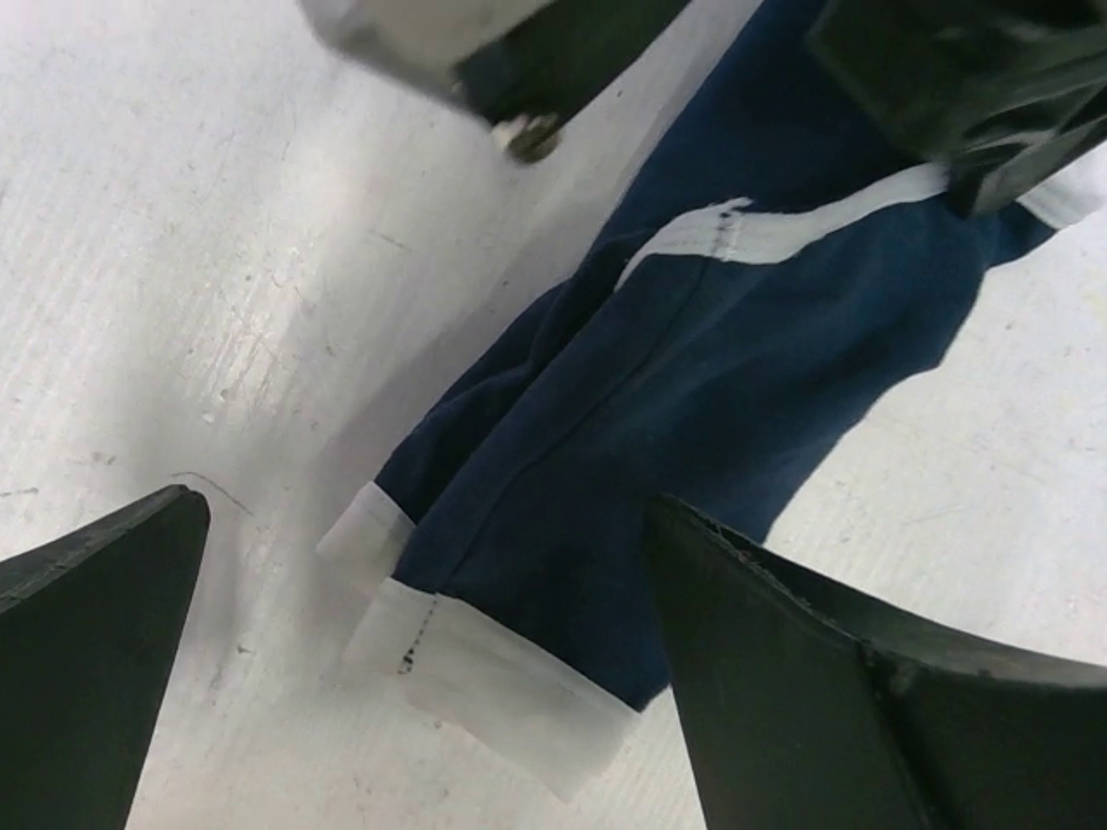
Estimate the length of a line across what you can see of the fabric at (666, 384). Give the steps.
True span ≈ 7.1 cm
Edges: (552, 289), (795, 490)
Apparent span = sqrt((795 - 552)^2 + (490 - 289)^2) = 315 px
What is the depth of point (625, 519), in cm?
15.8
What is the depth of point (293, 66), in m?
0.162
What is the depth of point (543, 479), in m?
0.149
